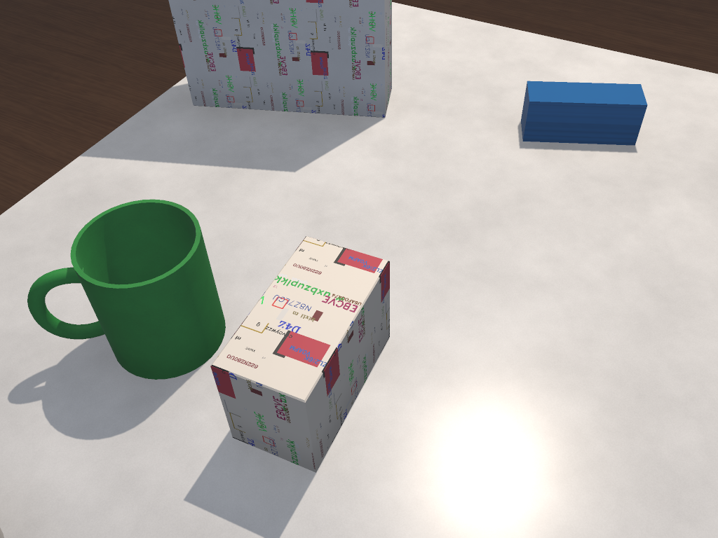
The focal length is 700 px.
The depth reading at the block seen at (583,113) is 602 millimetres.
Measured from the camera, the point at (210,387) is 456 millimetres away.
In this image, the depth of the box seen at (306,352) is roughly 379 millimetres.
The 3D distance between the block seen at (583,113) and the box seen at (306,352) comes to 362 millimetres.
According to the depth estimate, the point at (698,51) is 2052 millimetres from the camera.
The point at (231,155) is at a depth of 629 millimetres.
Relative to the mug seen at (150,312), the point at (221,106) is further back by 267 millimetres.
